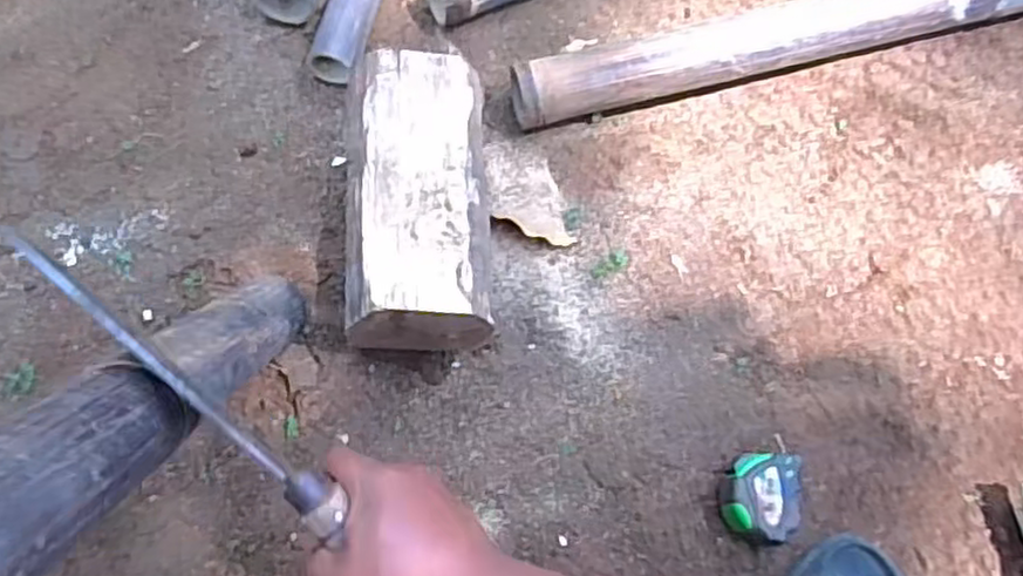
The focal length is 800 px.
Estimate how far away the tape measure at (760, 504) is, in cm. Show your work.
Edges: (760, 452), (760, 544)
Actual size ~ 8.3 cm
Size in pixels = 544 - 452 = 92 px
Depth = focal length * actual size / size in pixels = 800 * 8.3 / 92 = 72.2 cm
